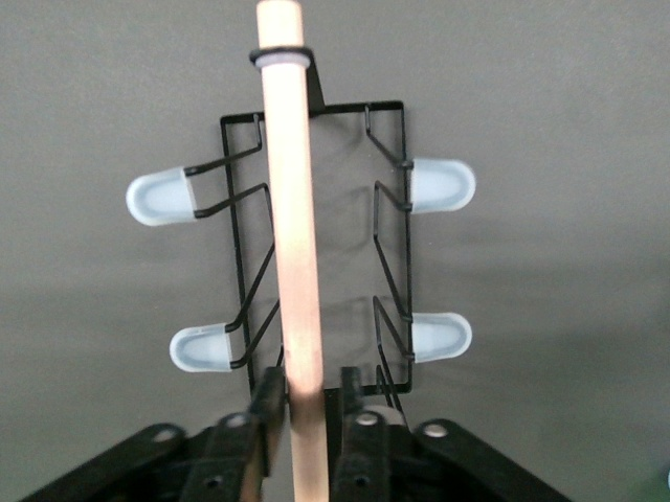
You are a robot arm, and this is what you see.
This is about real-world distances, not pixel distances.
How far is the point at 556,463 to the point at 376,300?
22.6 cm
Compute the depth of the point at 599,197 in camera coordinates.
31.1 cm
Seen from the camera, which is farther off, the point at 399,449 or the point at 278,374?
the point at 278,374
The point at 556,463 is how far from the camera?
36.0 cm
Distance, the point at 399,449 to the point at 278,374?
5.8 cm
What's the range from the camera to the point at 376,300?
32.6 cm
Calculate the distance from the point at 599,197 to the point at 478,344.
14.8 cm
